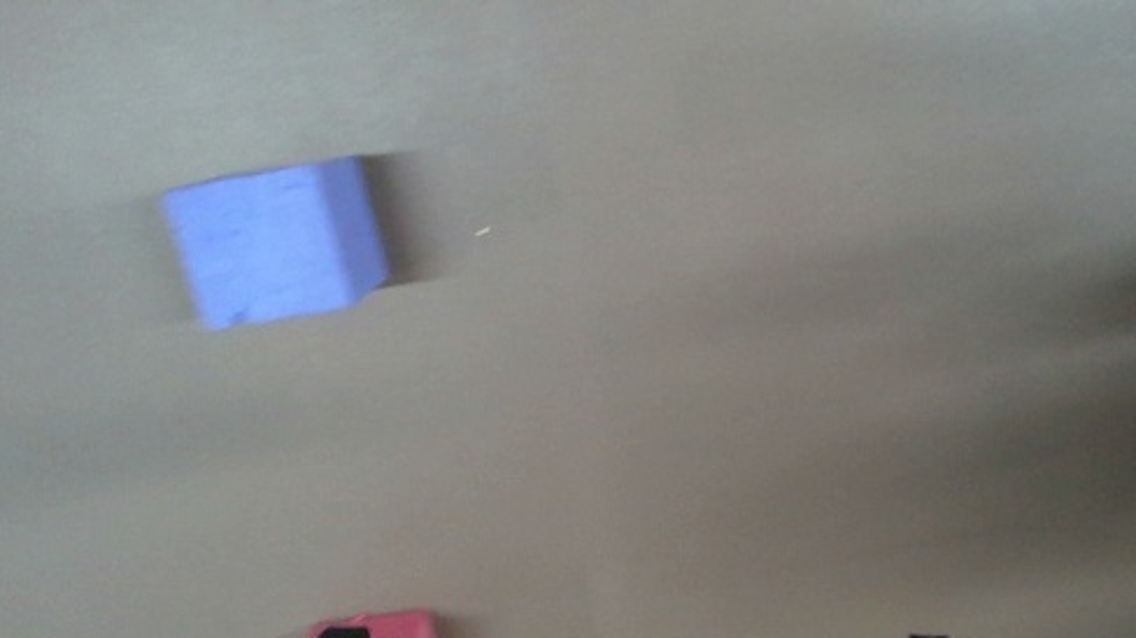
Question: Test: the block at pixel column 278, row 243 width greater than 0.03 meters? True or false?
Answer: True

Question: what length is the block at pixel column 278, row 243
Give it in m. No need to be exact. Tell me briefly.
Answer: The physical length of the block at pixel column 278, row 243 comes to roughly 0.08 meters.

